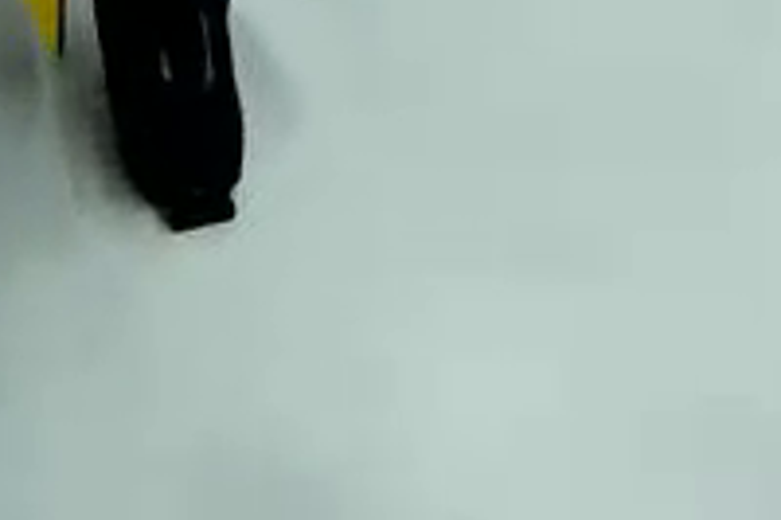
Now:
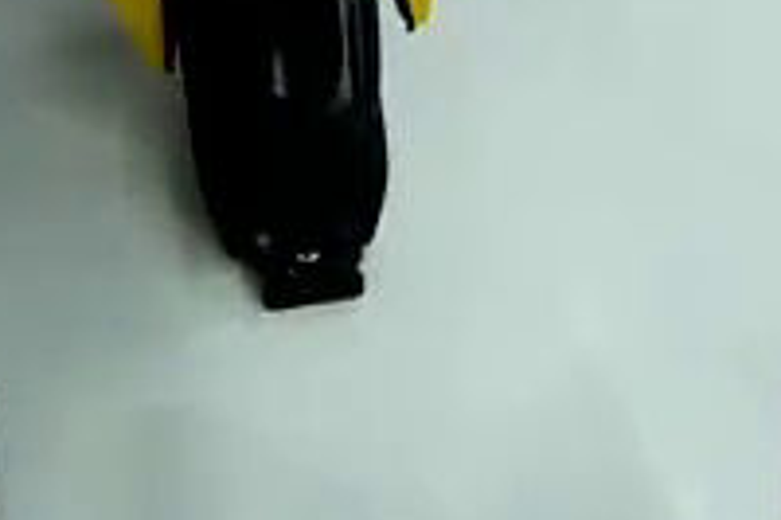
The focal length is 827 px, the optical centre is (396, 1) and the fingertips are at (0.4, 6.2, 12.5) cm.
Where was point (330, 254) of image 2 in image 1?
[211, 189]
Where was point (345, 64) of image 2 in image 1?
[208, 60]
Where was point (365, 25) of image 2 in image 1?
[221, 37]
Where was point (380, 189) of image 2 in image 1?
[240, 138]
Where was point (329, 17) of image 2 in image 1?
[197, 31]
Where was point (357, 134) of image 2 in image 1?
[223, 97]
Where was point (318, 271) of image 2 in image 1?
[203, 202]
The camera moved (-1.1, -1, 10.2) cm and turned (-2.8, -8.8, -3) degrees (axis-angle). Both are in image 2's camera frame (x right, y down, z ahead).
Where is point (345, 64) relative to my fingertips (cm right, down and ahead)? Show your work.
Same point in image 1: (208, 60)
Lens distortion: small
With the camera's turn undone = (208, 60) rotated by (2.8, 8.8, 3) degrees = (337, 12)
Disparity in y = 12 - 64 = -52 px
Pixels from centre = 12 - 1 = 11 px
Depth = (focal length * move down - pixels from centre * move ahead) / disparity = (827 * (-1) - 11 * 10.2) / (-52) = (-827 - 112.2) / (-52) = -939.2 / (-52) = 18.1 cm
Right of the camera = (x - centre x) * depth / focal length = (345 - 396) * 18.1 / 827 = -1.1 cm
Down from the camera = (y - centre y) * depth / focal length = (64 - 1) * 18.1 / 827 = 1.4 cm
From the fingertips = (right, down, depth) - fingertips = (-1.1, 1.4, 18.1) - (0.4, 6.2, 12.5) = (-1.5, -4.8, 5.6) cm
Is that point where the fingertips would close? no
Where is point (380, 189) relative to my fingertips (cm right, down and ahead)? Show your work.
Same point in image 1: (240, 138)
Lens distortion: small
With the camera's turn undone = (240, 138) rotated by (2.8, 8.8, 3) degrees = (364, 90)
Disparity in y = 90 - 189 = -99 px
Pixels from centre = 90 - 1 = 89 px
Depth = (focal length * move down - pixels from centre * move ahead) / disparity = (827 * (-1) - 89 * 10.2) / (-99) = (-827 - 907.8) / (-99) = -1734.8 / (-99) = 17.5 cm
Right of the camera = (x - centre x) * depth / focal length = (380 - 396) * 17.5 / 827 = -0.3 cm
Down from the camera = (y - centre y) * depth / focal length = (189 - 1) * 17.5 / 827 = 4.0 cm
From the fingertips = (right, down, depth) - fingertips = (-0.3, 4.0, 17.5) - (0.4, 6.2, 12.5) = (-0.7, -2.2, 5.0) cm
Is that point where the fingertips would close? no
